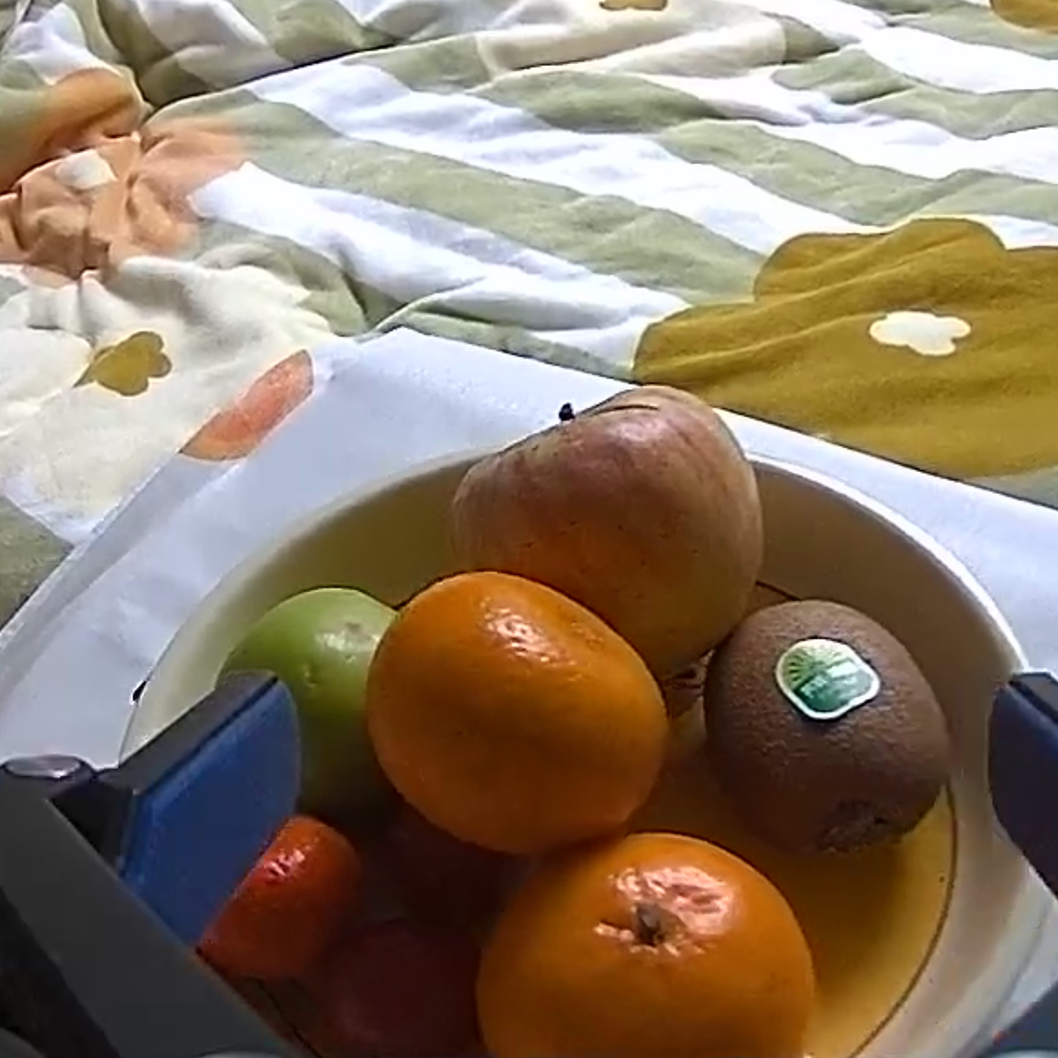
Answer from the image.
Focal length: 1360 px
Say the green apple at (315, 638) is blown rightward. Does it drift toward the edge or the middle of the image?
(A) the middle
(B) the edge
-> (A)
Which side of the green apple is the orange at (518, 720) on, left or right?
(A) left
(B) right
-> (B)
